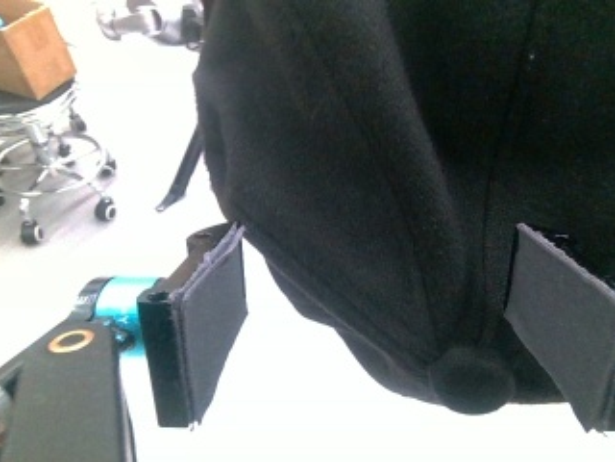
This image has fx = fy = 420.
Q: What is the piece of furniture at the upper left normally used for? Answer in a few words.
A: Sitting on
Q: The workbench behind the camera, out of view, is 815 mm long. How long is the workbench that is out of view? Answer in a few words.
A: 815 mm
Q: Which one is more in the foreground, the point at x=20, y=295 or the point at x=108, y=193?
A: the point at x=20, y=295
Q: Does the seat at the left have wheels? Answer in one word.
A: Yes
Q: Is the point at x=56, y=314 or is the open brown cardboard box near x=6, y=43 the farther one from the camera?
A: the point at x=56, y=314
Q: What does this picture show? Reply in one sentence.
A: A gripper's two dark padded jaws are on either side of a piece of black fabric, with a wheeled stool in the background.
